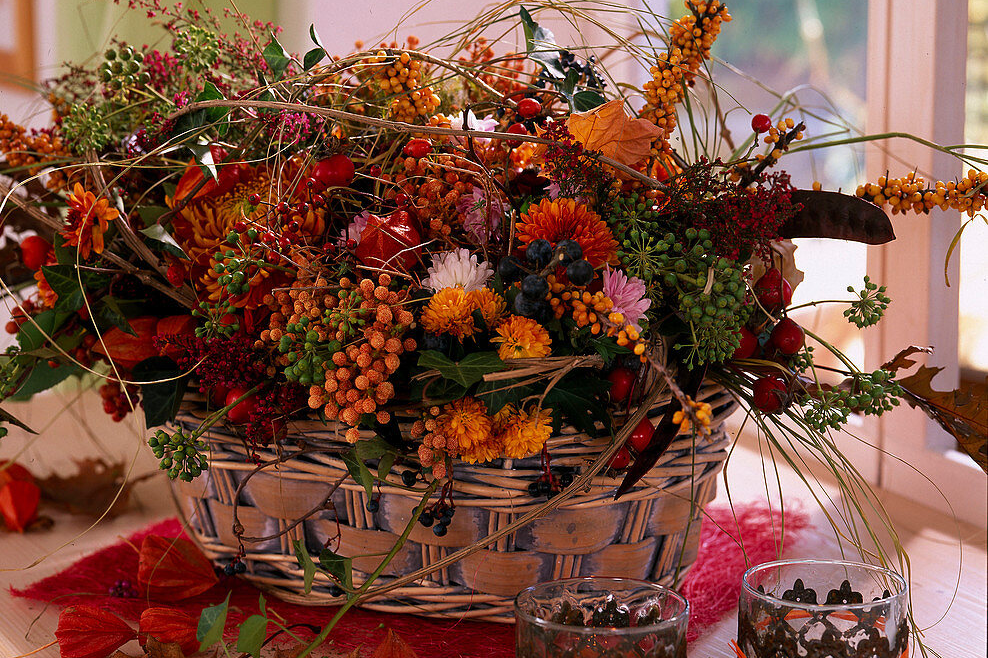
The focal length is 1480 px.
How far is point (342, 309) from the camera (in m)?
0.662
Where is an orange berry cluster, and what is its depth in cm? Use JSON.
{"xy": [683, 56], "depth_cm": 72.0}
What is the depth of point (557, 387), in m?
0.671
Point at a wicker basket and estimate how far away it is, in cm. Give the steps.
Pixel: (481, 511)
Endpoints: (191, 524), (697, 520)
Apparent size = sqrt((697 - 191)**2 + (524 - 520)**2) = 506 px
True size ~ 25.1 cm
Depth = focal length * true size / apparent size = 1480 * 25.1 / 506 = 73.4 cm
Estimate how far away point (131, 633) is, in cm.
71.3
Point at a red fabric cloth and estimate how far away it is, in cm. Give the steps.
Pixel: (434, 632)
Endpoints: (16, 593), (802, 527)
Apparent size = sqrt((802 - 16)**2 + (593 - 527)**2) = 789 px
True size ~ 43.0 cm
Depth = focal length * true size / apparent size = 1480 * 43.0 / 789 = 80.7 cm
